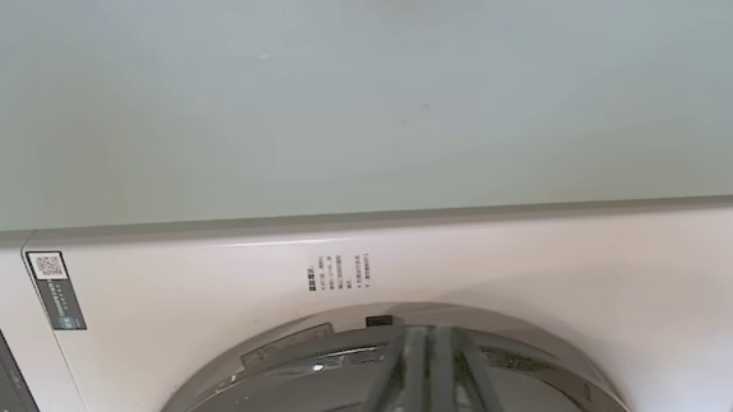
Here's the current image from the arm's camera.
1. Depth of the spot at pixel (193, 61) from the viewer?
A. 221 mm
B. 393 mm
B
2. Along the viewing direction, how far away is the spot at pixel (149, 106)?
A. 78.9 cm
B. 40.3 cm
B
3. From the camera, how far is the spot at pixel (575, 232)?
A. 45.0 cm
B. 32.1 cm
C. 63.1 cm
A
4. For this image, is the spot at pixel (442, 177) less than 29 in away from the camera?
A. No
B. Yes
B
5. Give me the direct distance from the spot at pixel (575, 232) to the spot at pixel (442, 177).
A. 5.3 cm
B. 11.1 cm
B
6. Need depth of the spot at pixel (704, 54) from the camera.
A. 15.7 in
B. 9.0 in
A
